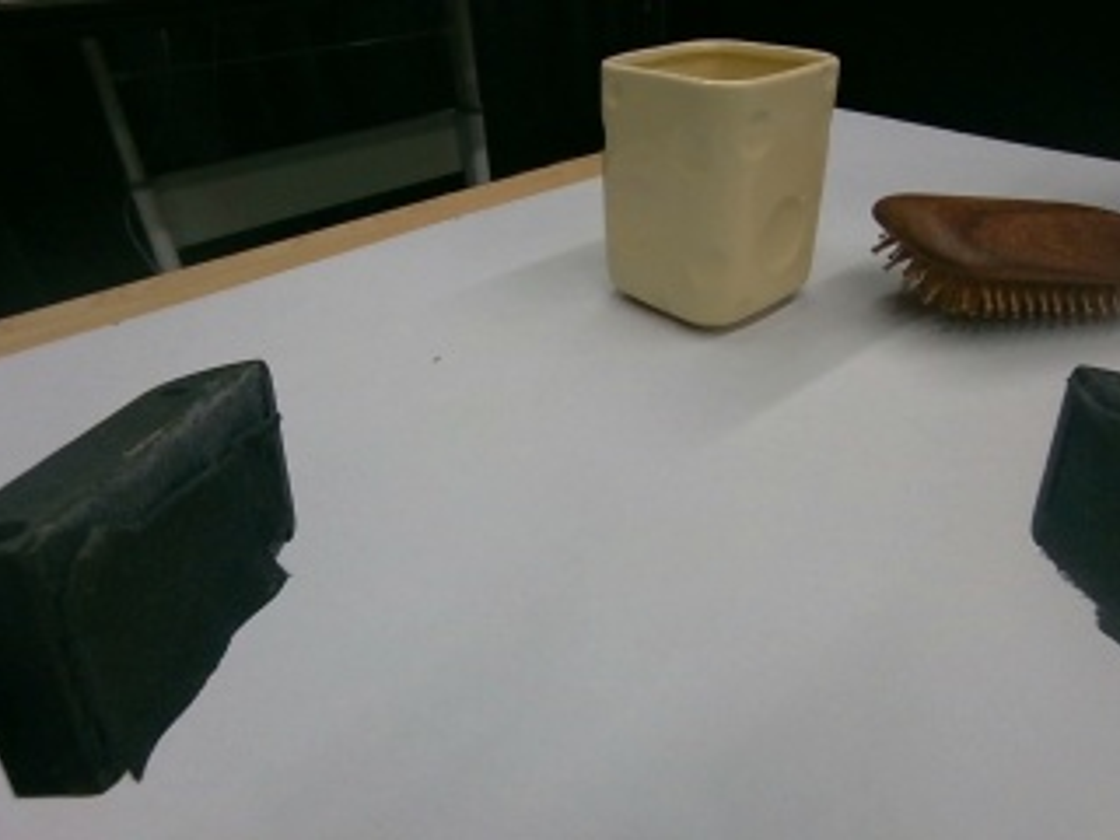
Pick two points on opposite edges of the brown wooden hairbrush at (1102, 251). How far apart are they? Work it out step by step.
Physical size: about 4.7 cm
Endpoints: (1099, 316), (1105, 211)
Size in pixels = sqrt((1105 - 1099)^2 + (316 - 211)^2) = 105 px
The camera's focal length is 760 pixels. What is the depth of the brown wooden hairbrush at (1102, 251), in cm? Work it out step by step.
Depth = focal length * physical size / size in pixels = 760 * 4.7 / 105 = 34.0 cm
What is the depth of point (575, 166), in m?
0.610
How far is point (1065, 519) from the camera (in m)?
0.079
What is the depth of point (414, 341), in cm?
35.1
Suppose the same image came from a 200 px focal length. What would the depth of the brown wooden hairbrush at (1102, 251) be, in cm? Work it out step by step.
Depth = focal length * physical size / size in pixels = 200 * 4.7 / 105 = 9.0 cm
